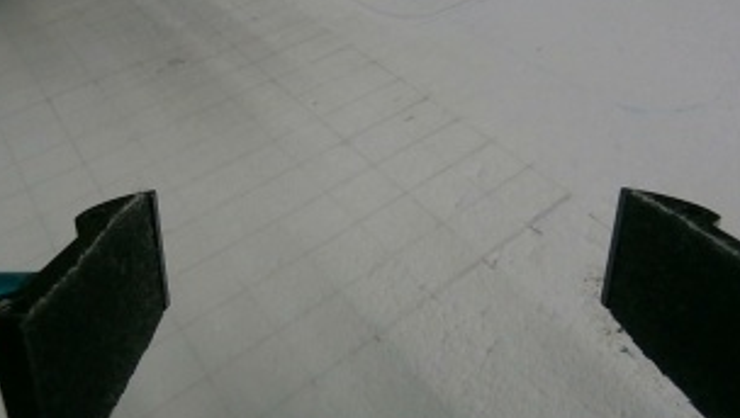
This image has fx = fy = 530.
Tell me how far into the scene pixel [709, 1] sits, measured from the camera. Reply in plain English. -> Pixel [709, 1] lies at roughly 0.305 meters from the camera.
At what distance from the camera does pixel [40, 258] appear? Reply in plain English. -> Measured from the camera, pixel [40, 258] is 0.181 meters away.
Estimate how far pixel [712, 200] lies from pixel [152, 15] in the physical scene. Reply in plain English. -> distance from pixel [152, 15] to pixel [712, 200] is roughly 0.292 meters
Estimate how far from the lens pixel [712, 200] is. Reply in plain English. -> Pixel [712, 200] has a depth from the camera of 0.203 meters.
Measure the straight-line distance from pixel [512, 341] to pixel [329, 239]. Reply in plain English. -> Between pixel [512, 341] and pixel [329, 239], the distance is 0.069 meters.
